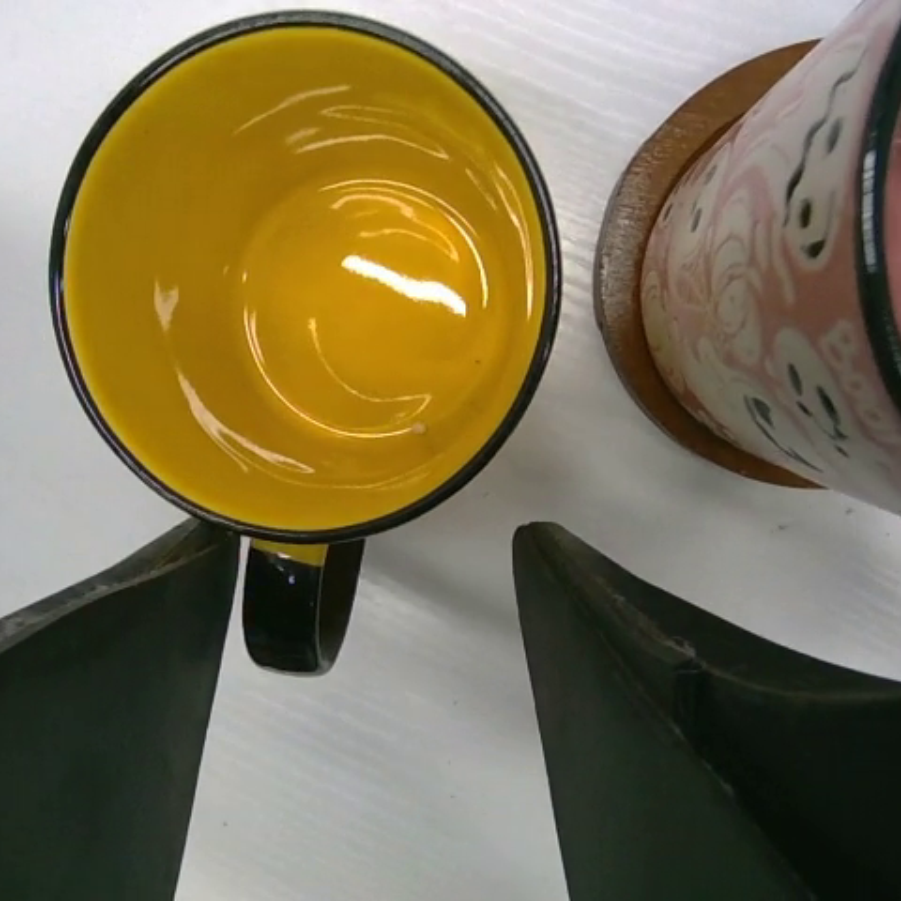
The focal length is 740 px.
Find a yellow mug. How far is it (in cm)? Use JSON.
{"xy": [306, 273], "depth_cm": 15.1}
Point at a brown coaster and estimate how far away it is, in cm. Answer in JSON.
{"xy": [637, 241], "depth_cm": 18.5}
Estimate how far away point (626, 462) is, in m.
0.20
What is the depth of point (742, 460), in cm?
18.6
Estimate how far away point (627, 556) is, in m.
0.20
